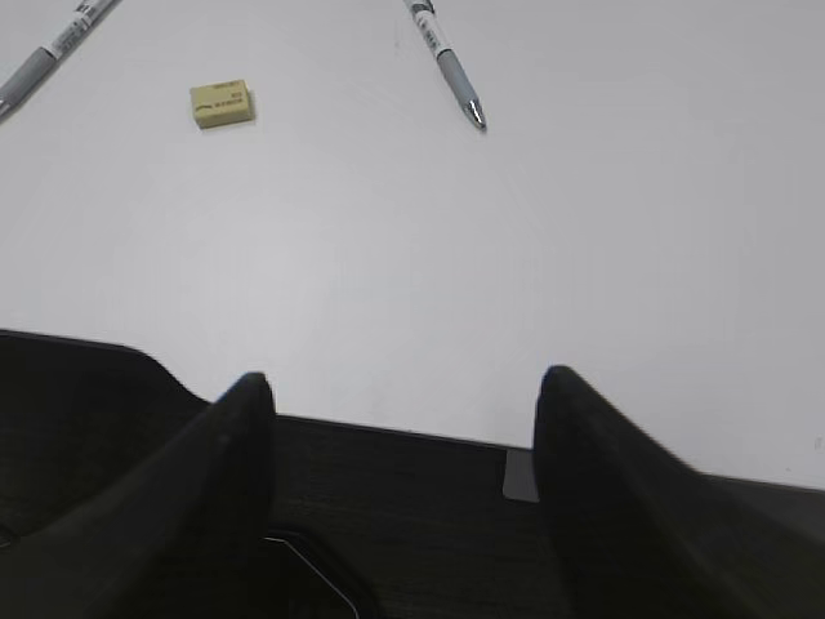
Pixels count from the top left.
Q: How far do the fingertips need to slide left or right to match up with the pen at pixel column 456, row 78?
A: Right 3.4 centimeters.
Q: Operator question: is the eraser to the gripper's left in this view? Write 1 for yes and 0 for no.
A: 1
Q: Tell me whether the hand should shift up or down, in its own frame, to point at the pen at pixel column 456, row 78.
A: Up.
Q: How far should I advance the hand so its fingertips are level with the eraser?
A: About 28.0 centimeters.
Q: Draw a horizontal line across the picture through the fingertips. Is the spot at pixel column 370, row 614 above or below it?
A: Below.
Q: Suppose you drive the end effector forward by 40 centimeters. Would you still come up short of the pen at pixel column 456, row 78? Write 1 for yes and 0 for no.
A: 0
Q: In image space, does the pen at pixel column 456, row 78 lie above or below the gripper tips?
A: Above.
